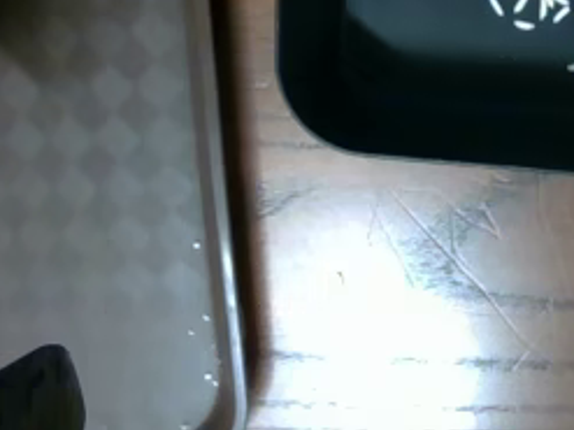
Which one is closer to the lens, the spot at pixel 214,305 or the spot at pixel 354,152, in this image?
spot at pixel 354,152
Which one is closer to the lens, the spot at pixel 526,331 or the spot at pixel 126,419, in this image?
spot at pixel 526,331
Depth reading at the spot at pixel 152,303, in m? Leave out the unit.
0.285
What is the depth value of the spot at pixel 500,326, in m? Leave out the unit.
0.254
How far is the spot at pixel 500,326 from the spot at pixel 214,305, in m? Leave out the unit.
0.100
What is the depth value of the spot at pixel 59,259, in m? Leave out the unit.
0.290
